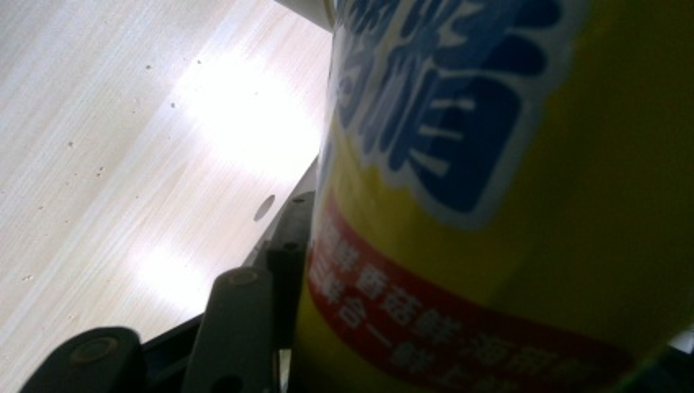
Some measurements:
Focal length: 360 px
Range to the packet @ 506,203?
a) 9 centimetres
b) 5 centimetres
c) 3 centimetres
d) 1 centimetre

b

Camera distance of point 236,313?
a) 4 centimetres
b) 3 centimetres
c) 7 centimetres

c

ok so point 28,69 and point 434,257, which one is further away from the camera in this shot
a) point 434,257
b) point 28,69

b

